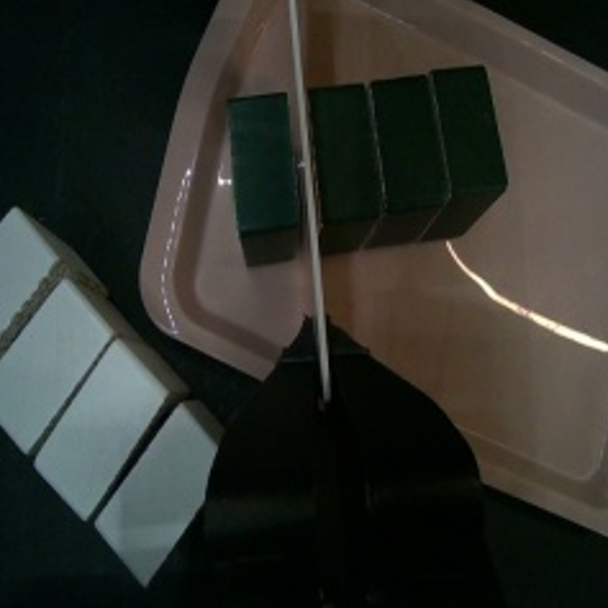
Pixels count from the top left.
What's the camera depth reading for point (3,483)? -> 0.15 meters
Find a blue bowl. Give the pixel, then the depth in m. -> I don't see any blue bowl in this image.
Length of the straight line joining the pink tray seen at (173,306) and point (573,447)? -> 0.17 meters
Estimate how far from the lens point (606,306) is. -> 0.17 meters
